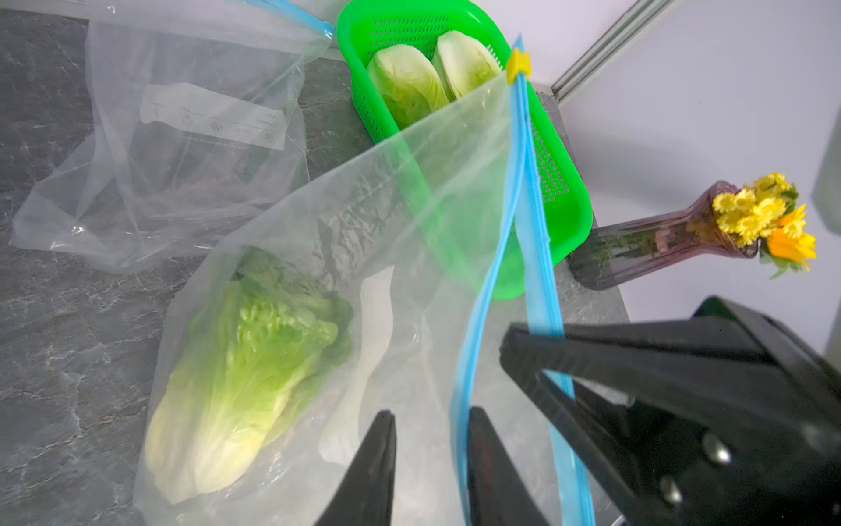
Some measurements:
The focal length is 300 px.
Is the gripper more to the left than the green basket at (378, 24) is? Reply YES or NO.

NO.

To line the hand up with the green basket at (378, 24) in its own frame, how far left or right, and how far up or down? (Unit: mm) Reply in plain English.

To center the green basket at (378, 24) on the tool axis, the gripper moves 57 millimetres to the left and 166 millimetres up.

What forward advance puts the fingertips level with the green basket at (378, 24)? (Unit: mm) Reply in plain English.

The fingertips would draw even with the green basket at (378, 24) after a forward move of 387 millimetres.

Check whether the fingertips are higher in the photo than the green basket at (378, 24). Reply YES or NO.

NO.

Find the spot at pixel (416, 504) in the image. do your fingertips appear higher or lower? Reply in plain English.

The fingertips are higher in the image.

